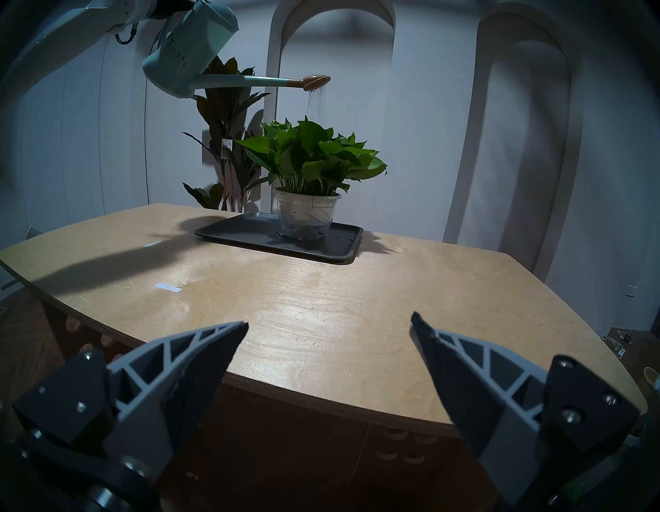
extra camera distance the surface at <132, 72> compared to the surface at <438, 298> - 1.42 m.
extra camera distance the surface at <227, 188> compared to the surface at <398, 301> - 1.46 m.
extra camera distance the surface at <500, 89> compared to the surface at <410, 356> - 1.20 m.
